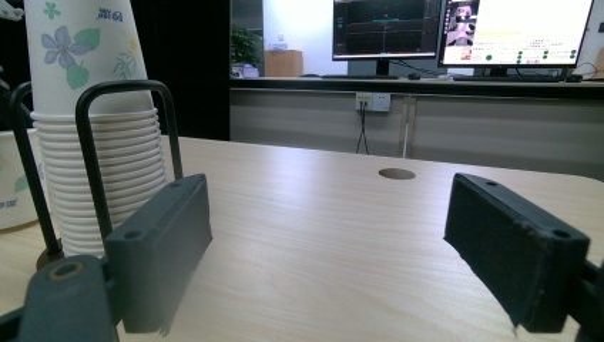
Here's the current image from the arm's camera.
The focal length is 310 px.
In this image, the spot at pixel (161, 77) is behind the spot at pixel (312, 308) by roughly 124.6 cm.
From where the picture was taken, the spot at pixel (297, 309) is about 18.3 cm away.
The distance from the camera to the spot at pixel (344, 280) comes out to 21.0 cm.
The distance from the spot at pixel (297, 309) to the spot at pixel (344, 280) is 4.2 cm.
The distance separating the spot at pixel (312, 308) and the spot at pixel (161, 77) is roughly 149.8 cm.
